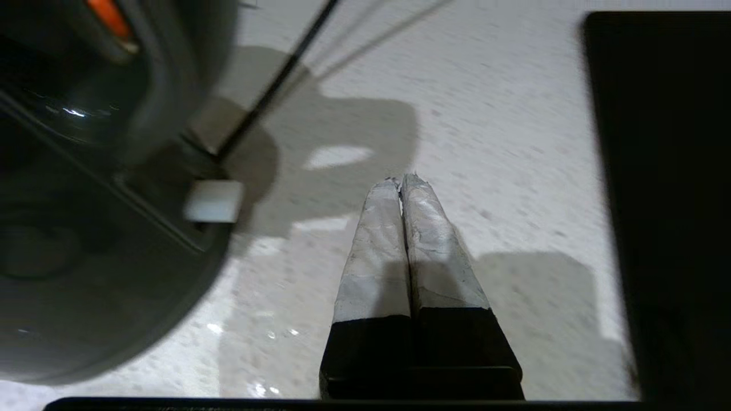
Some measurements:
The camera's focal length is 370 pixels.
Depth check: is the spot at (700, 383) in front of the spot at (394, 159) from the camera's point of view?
Yes
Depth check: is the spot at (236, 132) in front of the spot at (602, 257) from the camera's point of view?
No
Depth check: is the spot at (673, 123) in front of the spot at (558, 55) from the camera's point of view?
Yes
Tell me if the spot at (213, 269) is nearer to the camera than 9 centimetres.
No
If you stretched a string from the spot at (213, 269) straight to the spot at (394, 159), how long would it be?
Approx. 11.7 centimetres
